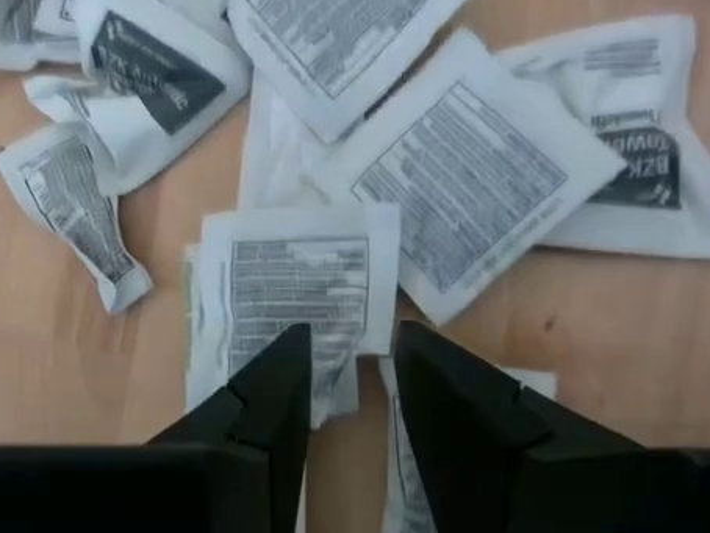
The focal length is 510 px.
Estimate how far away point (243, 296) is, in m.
0.125
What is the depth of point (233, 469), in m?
0.042
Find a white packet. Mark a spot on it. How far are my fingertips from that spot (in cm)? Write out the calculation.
Where the fingertips would meet: pixel (353, 341), depth ~ 10.9 cm
White packet: pixel (299, 289), depth ~ 12.2 cm
Forward = object depth - fingertip depth = 12.2 - 10.9 = 1.3 cm
Right of the fingertips ~ -1.2 cm
Down from the fingertips ~ -1.0 cm
Distance = sqrt(forward**2 + right**2 + down**2) = sqrt(1.3**2 + (-1.2)**2 + (-1.0)**2) = 2.0 cm
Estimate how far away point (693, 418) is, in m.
0.106
